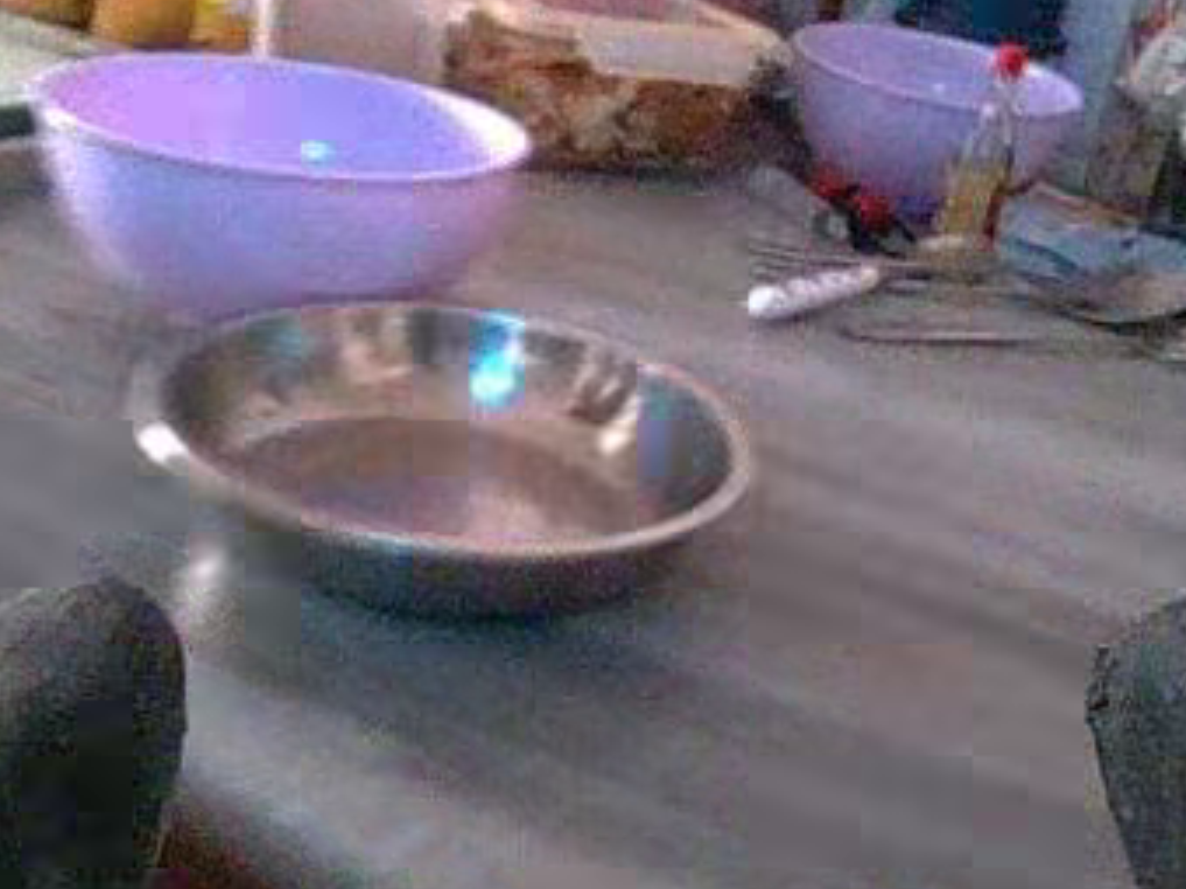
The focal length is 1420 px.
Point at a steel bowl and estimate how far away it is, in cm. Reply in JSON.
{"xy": [439, 449], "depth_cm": 33.6}
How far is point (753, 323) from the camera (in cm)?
48.2
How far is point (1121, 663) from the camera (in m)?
0.098
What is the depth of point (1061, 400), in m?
0.451
